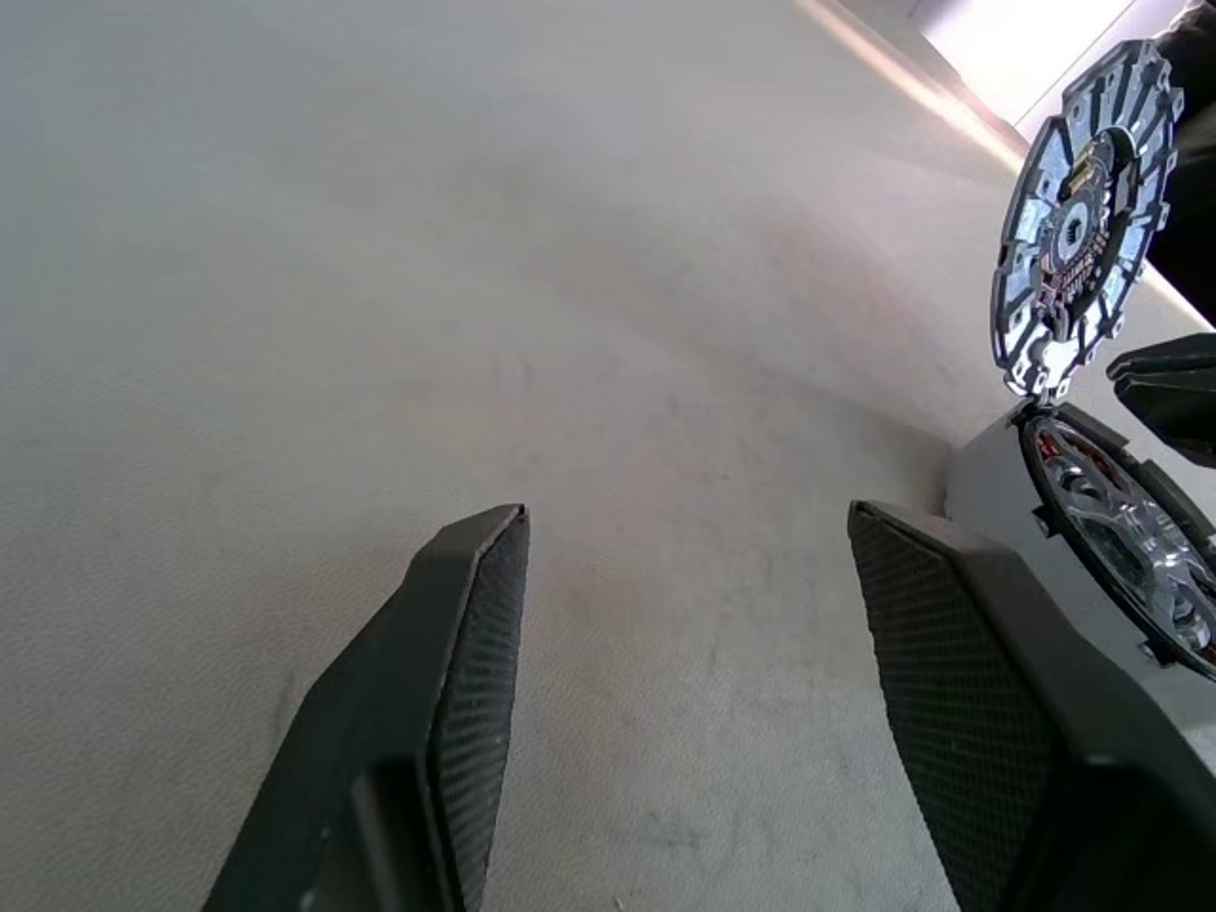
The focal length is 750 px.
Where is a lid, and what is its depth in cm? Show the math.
Pixel: (1087, 209)
Endpoints: (1014, 392), (1153, 47)
Apparent size = √((1153 - 1014)² + (392 - 47)²) = 372 px
Physical size ≈ 8.8 cm
Depth = focal length · physical size / apparent size = 750 · 8.8 / 372 = 17.7 cm
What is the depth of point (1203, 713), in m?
0.16
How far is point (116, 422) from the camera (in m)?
0.11
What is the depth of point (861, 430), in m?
0.22
